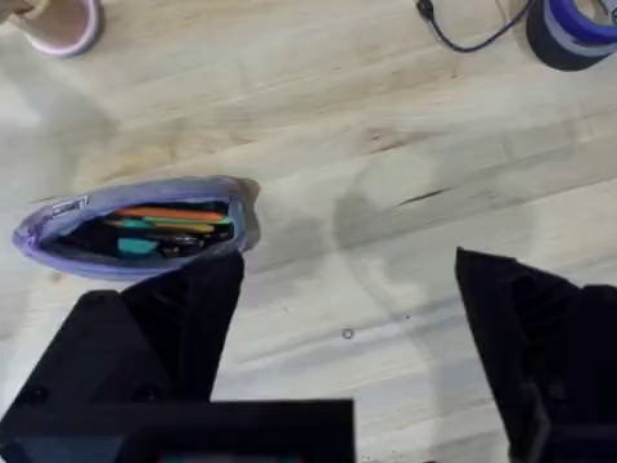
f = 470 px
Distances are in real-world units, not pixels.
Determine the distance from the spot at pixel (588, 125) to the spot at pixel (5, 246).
The distance separating the spot at pixel (588, 125) and the spot at pixel (5, 246) is roughly 25.0 in.

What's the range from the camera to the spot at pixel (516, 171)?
As far as I can tell, the spot at pixel (516, 171) is 18.7 in from the camera.

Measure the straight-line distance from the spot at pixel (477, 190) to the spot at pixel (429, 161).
The actual distance between the spot at pixel (477, 190) and the spot at pixel (429, 161) is close to 2.3 in.

